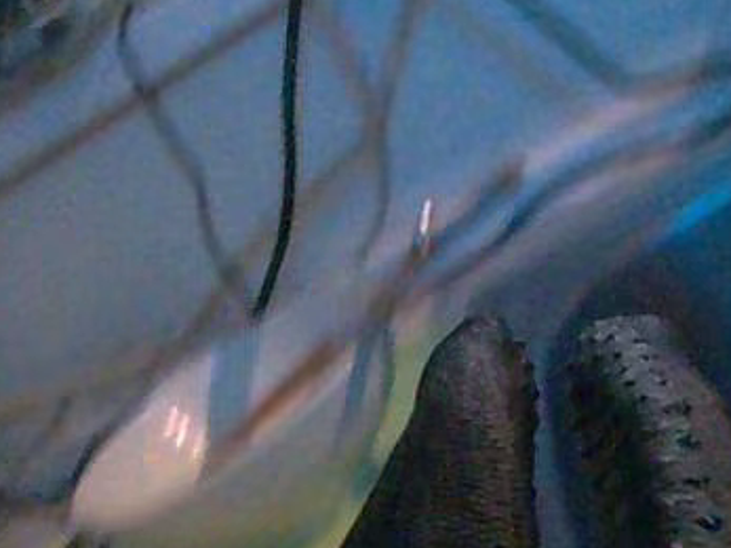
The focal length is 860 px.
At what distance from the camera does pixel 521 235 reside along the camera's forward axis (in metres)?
0.544

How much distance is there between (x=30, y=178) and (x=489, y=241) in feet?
0.945

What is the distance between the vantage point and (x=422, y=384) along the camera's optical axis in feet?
0.293

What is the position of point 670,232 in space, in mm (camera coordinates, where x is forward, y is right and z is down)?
(451, 165, -22)

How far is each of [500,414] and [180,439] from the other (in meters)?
0.384

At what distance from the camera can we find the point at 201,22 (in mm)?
516

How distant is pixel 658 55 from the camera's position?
1.668 feet

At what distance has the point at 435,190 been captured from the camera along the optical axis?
1.831ft

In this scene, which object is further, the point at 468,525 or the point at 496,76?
the point at 496,76

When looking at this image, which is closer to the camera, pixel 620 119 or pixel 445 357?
pixel 445 357

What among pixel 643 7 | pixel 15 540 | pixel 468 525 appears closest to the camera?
pixel 468 525

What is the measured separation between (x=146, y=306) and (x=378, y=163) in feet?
0.594

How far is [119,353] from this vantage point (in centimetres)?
60.4

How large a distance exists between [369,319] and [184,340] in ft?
0.833

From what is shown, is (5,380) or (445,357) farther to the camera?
(5,380)

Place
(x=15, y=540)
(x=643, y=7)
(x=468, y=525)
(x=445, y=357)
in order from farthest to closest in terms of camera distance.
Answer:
(x=15, y=540)
(x=643, y=7)
(x=445, y=357)
(x=468, y=525)

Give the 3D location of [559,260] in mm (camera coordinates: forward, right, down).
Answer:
(486, 111, -7)

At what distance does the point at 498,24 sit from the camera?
50.6 cm

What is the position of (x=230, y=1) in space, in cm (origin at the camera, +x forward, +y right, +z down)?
(50.9, -7.6, -15.5)

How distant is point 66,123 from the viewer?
0.549 m

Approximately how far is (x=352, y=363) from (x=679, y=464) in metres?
0.287

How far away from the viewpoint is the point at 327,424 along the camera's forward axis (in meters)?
0.346
